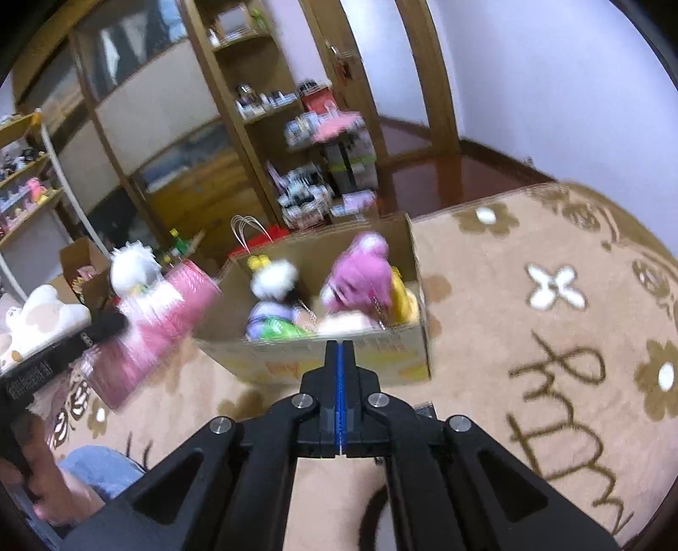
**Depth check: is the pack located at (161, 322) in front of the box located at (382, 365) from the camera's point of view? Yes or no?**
yes

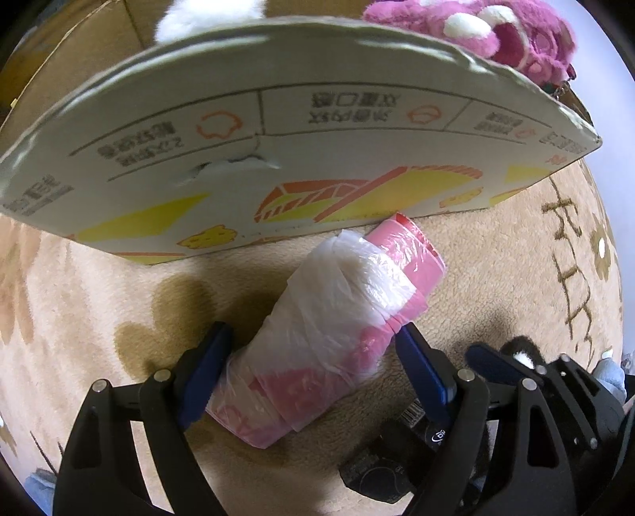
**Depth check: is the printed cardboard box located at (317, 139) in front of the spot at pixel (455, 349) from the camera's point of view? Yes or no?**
yes

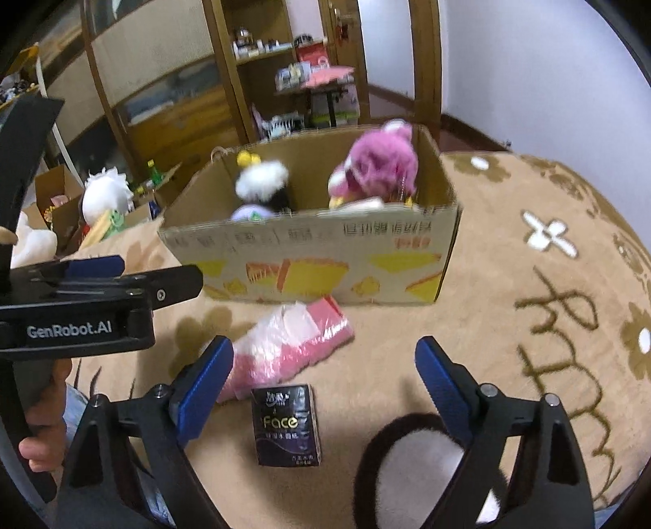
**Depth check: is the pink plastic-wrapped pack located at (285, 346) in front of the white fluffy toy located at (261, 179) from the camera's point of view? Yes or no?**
yes

